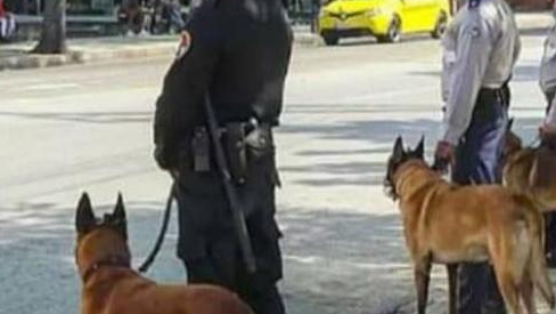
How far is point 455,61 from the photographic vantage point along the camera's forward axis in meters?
8.06

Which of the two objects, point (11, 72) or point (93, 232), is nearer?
point (93, 232)

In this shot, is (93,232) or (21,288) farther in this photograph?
(21,288)

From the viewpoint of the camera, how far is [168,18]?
42.3 metres

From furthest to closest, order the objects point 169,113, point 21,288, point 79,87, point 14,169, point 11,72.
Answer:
1. point 11,72
2. point 79,87
3. point 14,169
4. point 21,288
5. point 169,113

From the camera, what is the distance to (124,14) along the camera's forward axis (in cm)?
4114

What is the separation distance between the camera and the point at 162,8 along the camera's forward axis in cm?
4225

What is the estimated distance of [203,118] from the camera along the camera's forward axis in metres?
5.91

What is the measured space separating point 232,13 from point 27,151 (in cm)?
1037

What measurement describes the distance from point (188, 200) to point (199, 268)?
0.25 m

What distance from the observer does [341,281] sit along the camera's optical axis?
10.0m

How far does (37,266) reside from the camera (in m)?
10.3

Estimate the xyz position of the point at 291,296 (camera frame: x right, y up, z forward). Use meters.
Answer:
(0.07, -0.77, 9.57)

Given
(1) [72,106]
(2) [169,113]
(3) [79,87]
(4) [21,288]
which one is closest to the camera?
(2) [169,113]

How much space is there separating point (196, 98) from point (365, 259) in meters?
5.03

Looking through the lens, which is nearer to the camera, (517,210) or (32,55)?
(517,210)

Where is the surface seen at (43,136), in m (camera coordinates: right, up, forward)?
(-2.34, 0.21, 17.29)

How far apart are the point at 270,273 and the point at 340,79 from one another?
65.8 ft

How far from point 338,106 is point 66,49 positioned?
44.2 ft

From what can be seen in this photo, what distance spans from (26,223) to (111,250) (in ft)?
19.4

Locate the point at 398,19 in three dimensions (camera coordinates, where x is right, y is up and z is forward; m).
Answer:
(2.80, 3.18, 40.06)

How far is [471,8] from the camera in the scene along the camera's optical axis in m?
7.99

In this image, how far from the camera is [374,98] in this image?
74.3 feet
